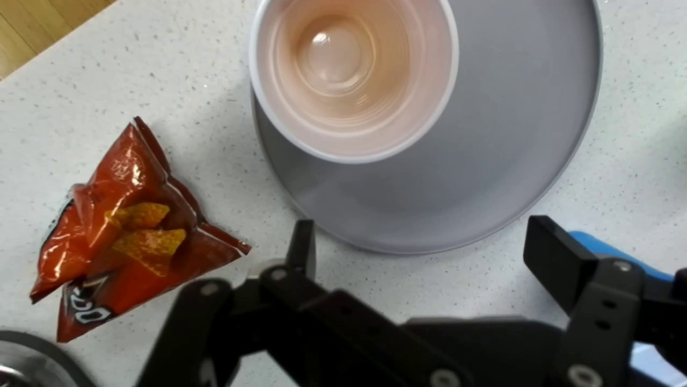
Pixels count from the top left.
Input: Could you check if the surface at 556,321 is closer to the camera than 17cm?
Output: No.
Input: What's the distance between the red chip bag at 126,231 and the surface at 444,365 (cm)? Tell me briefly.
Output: The distance from the red chip bag at 126,231 to the surface at 444,365 is 24.3cm.
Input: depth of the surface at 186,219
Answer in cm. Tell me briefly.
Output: The z-distance from the camera to the surface at 186,219 is 27.5cm.
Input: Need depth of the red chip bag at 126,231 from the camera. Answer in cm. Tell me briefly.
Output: Seen from the camera, the red chip bag at 126,231 lies at a depth of 25.4cm.
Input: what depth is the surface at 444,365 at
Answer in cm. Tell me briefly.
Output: The depth of the surface at 444,365 is 7.1cm.
